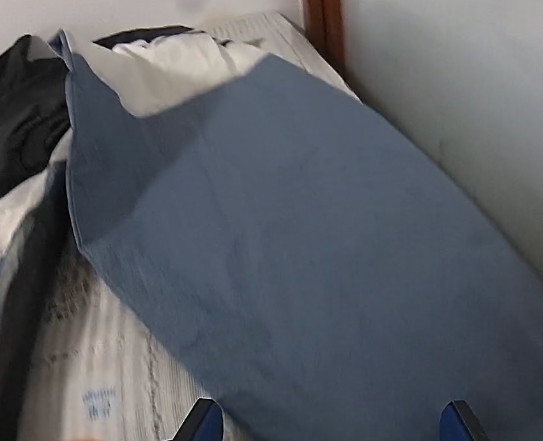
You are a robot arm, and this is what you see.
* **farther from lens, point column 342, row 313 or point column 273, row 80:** point column 273, row 80
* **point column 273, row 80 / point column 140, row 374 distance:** 22.8 cm
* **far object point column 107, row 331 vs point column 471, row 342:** point column 107, row 331
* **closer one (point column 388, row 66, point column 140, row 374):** point column 140, row 374
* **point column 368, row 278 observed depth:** 15.2 cm
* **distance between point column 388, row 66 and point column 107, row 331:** 40.0 cm
